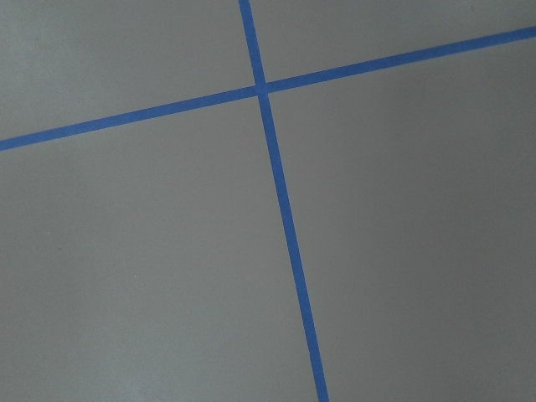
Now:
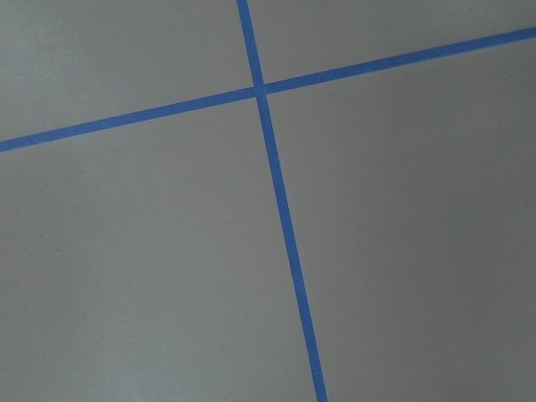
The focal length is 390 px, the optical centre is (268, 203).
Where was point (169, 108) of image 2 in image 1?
[170, 107]
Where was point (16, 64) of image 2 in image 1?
[17, 63]
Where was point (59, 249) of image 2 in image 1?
[59, 249]
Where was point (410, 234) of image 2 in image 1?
[412, 234]
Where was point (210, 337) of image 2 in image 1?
[211, 336]
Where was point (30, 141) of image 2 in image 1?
[31, 139]
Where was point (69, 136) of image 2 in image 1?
[70, 134]
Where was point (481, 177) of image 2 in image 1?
[482, 176]
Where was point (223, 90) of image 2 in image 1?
[224, 88]
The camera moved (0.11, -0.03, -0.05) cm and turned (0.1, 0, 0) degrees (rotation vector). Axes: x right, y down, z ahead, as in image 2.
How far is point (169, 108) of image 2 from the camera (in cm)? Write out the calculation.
Match in image 1: (170, 107)
Lens distortion: small
Without the rotation = (170, 107) rotated by (-0.1, 0, 0) degrees = (170, 108)
Shift in x = 170 − 169 = 1 px, too small to triangulate
Estimated depth ≈ 37.1 cm
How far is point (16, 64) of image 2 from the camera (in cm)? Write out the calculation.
Match in image 1: (17, 63)
Lens distortion: small
Without the rotation = (17, 63) rotated by (-0.1, 0, 0) degrees = (17, 64)
Shift in x = 17 − 16 = 1 px, too small to triangulate
Estimated depth ≈ 37.8 cm
